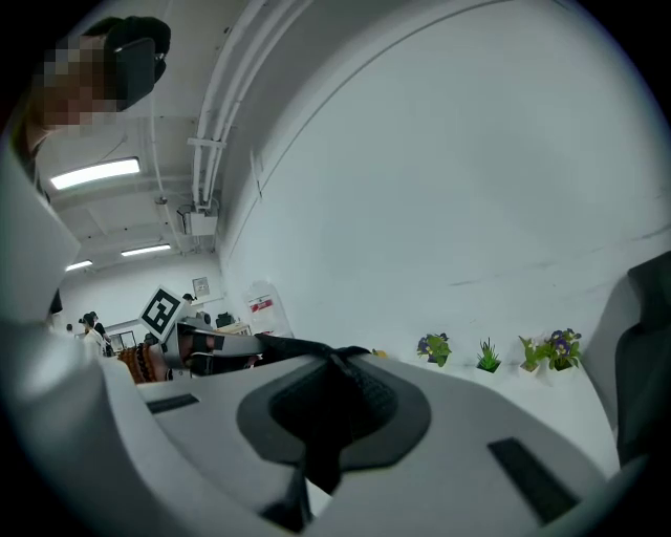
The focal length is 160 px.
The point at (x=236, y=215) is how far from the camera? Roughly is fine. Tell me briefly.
Measured from the camera, the point at (x=236, y=215) is 210 cm away.
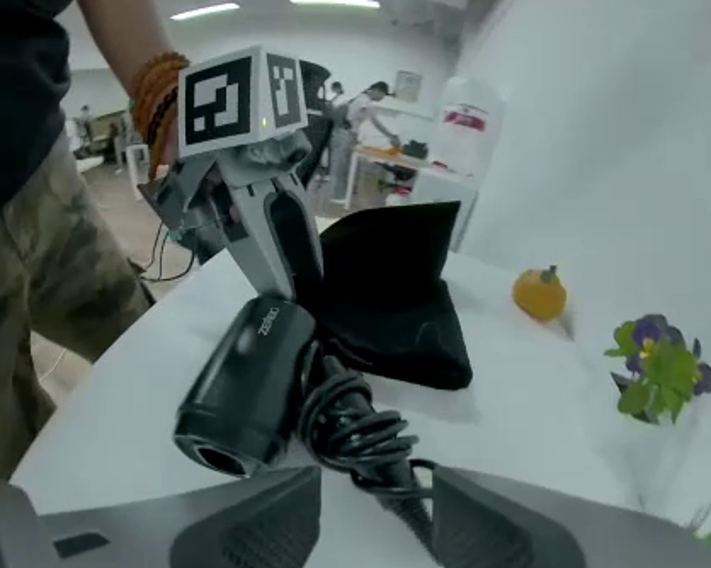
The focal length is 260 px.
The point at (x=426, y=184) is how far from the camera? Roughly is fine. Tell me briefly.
Measured from the camera, the point at (x=426, y=184) is 125 cm away.
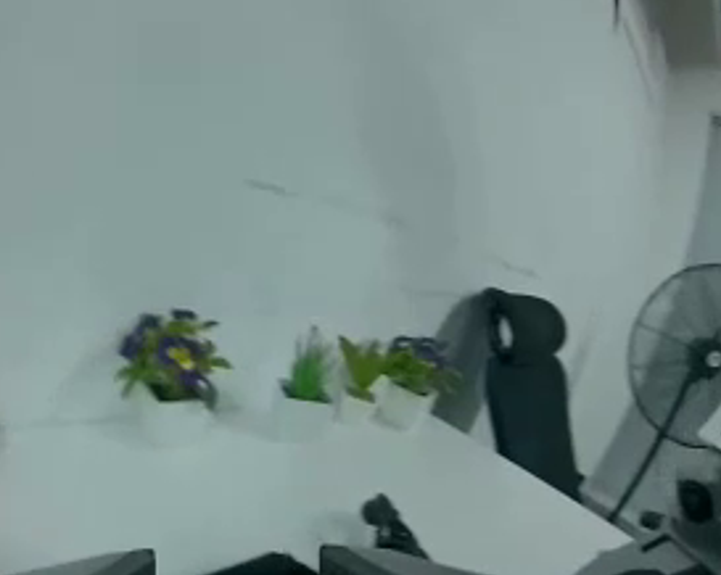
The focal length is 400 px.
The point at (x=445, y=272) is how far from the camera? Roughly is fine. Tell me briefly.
Measured from the camera, the point at (x=445, y=272) is 82 cm away.
